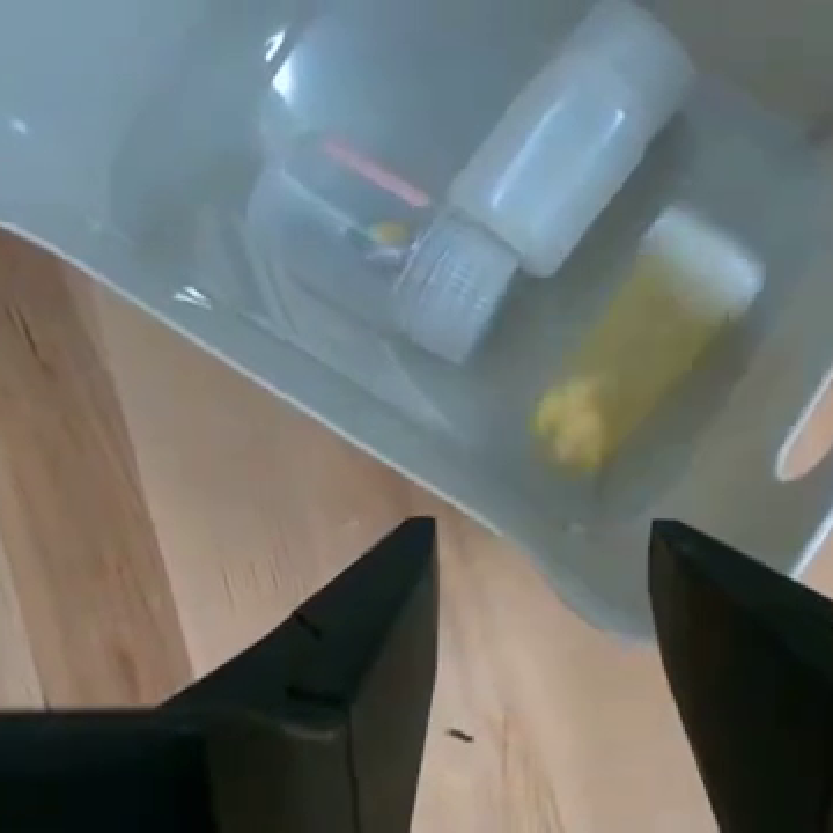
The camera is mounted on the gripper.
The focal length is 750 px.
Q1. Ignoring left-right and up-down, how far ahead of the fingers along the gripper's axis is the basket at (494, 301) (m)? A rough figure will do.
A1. ~0.10 metres

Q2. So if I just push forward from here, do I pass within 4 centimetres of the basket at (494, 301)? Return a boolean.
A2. true

